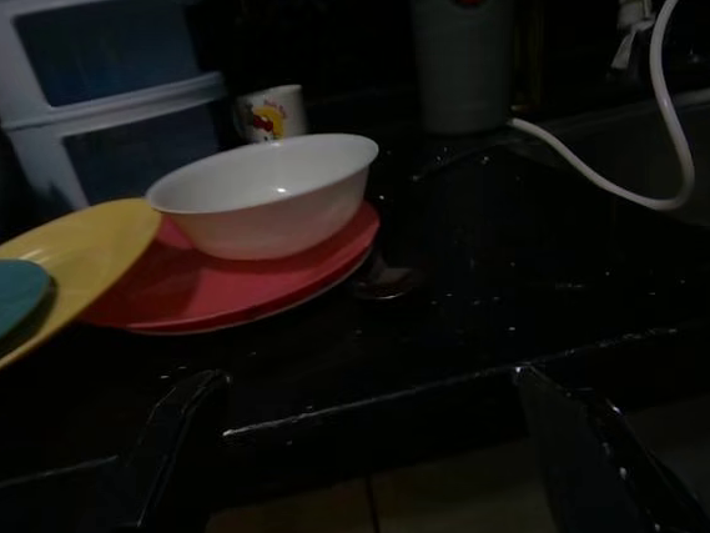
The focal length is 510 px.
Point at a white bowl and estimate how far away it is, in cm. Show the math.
Pixel: (226, 212)
Endpoints: (171, 218), (364, 183)
Size in pixels = sqrt((364 - 171)^2 + (218 - 183)^2) = 196 px
True size ≈ 11.6 cm
Distance from the camera = focal length * true size / size in pixels = 510 * 11.6 / 196 = 30.2 cm
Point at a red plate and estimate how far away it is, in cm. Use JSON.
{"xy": [179, 290], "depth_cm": 31.8}
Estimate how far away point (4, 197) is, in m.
0.403
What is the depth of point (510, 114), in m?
0.632
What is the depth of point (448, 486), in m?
0.274
